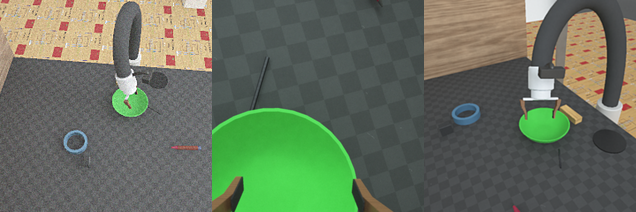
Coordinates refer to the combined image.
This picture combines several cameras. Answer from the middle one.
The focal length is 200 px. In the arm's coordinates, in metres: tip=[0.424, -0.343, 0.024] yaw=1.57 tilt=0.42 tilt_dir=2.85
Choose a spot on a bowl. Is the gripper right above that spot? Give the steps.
Bowl: at (273, 172)
Where the gripper would land: (289, 169)
Offset right in the image ~ -0.016 m
Offset up in the image ~ -0.003 m
Image right, in the arm's axes = (cos(yaw), sin(yaw)) = (cos(1.57), sin(1.57)) = (0.001, 1.000)
Image up, in the arm's axes = (-sin(yaw), cos(yaw)) = (-1.000, 0.001)
Move = offset right * image right + offset up * image up = -0.016 * (0.001, 1.000) + (-0.003) * (-1.000, 0.001) = (0.003, -0.016) m
Goal = tip + move = (0.424, -0.343) + (0.003, -0.016) = (0.427, -0.359) m
Length of the move = sqrt(0.003**2 + (-0.016)**2) = 0.016 m
Lined up (within 0.02 m)? 0.016 < 0.02, so yes
